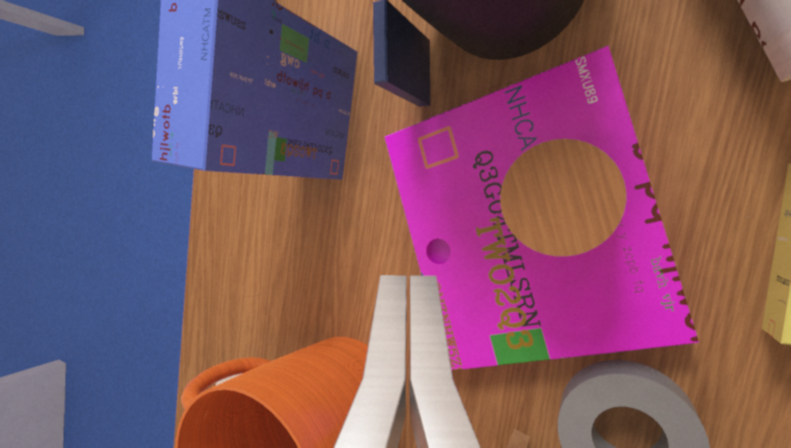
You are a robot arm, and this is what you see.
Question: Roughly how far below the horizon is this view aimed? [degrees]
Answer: 64 degrees.

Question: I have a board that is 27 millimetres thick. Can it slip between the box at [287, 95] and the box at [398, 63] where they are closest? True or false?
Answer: True.

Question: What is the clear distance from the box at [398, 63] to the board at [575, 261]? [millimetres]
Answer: 11 millimetres.

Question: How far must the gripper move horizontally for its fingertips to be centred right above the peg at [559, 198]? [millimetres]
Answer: 42 millimetres.

